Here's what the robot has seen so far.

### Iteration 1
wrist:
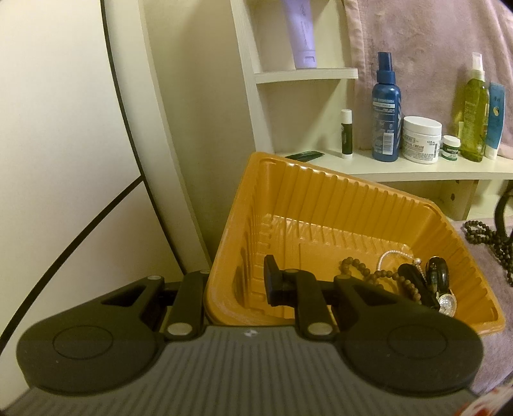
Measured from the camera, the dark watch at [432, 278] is 18.6 cm away.
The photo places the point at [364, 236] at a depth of 27.6 cm.

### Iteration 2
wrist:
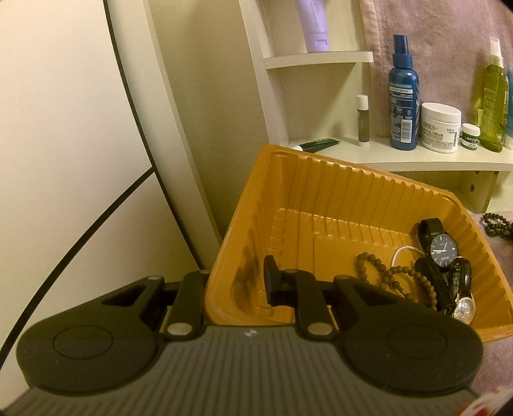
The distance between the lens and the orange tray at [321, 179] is 24.2 cm.
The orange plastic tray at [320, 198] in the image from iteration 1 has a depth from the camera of 26.6 cm.
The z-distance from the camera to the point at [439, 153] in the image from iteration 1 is 29.8 cm.
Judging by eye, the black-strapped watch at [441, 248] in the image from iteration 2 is 19.4 cm from the camera.
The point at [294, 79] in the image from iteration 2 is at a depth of 30.8 cm.
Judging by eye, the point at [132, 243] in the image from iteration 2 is 32.5 cm from the camera.
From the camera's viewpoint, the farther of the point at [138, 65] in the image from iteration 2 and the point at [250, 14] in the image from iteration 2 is the point at [138, 65] in the image from iteration 2.
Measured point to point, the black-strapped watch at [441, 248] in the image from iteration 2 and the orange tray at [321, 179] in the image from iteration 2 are 15.9 cm apart.
